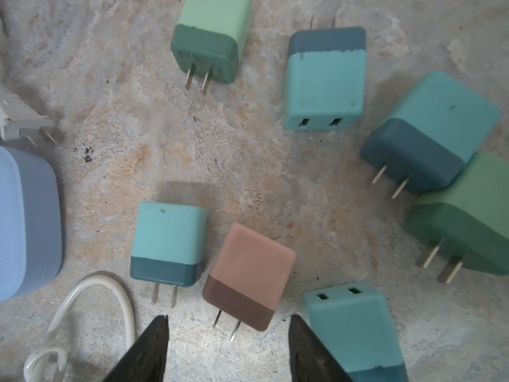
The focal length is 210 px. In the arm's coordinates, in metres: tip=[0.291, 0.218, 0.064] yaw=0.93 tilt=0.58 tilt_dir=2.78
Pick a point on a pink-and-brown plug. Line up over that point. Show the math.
Pink-and-brown plug: pixel (251, 267)
Going straight down, the gripper lands at: (229, 307)
Gap right in the image ≈ 0.012 m
Gap up in the image ≈ 0.020 m
Image right, in the arm's axes = (cos(yaw), sin(yaw)) = (cos(0.93), sin(0.93)) = (0.598, 0.802)
Image up, in the arm's axes = (-sin(yaw), cos(yaw)) = (-0.802, 0.598)
Move = gap right × image right + gap up × image up = 0.012 × (0.598, 0.802) + 0.020 × (-0.802, 0.598) = (-0.009, 0.022) m
Goal = tip + move = (0.291, 0.218) + (-0.009, 0.022) = (0.282, 0.240) m
Length of the move = √((-0.009)² + 0.022²) = 0.024 m
Lined up before the move (within 0.02 m)? 0.024 ≥ 0.02, so no
